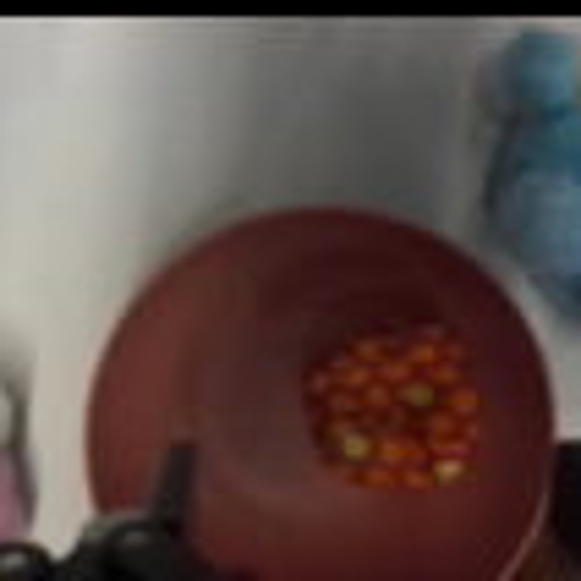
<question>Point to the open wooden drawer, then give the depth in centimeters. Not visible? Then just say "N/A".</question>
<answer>N/A</answer>
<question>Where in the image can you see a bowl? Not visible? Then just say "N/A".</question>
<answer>(194,364)</answer>
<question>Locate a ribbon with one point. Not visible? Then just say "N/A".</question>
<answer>N/A</answer>
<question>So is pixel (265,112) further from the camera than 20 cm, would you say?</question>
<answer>Yes</answer>
